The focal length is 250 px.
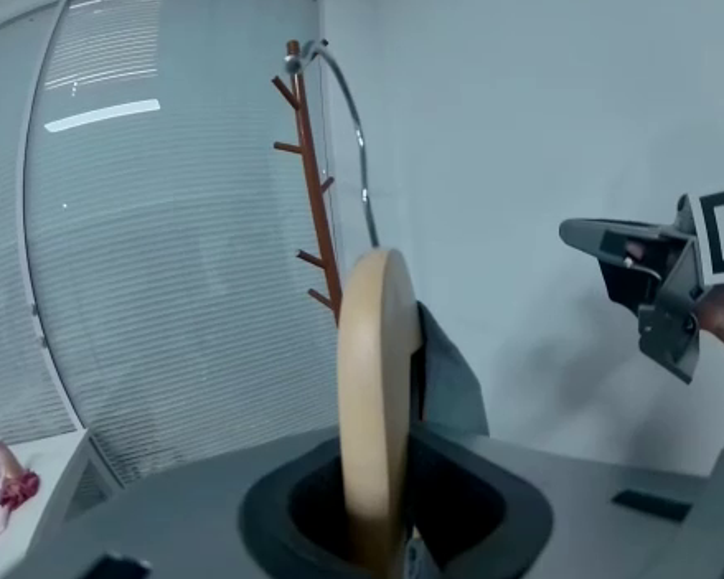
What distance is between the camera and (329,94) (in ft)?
2.358

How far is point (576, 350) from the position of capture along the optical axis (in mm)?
477

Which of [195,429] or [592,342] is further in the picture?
[195,429]

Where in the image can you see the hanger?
(375, 375)

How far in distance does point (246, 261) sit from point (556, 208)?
789 mm

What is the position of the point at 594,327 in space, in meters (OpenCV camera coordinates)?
(0.548, 0.085, 0.442)

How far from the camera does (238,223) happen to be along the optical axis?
62.0cm

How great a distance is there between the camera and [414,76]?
0.707 m

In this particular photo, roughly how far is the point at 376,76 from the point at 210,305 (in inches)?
38.88

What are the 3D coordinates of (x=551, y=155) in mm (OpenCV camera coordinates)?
(441, -327, 456)

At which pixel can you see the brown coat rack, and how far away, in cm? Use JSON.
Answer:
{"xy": [319, 195], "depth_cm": 48.9}

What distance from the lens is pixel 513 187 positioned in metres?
0.551

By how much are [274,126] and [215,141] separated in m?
0.175

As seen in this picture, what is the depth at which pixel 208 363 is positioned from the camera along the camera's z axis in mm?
593

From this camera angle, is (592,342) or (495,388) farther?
(495,388)

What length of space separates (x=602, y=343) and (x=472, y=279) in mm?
396

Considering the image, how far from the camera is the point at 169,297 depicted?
0.534 meters

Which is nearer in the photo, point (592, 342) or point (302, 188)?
point (592, 342)

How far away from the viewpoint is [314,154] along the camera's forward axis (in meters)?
0.473
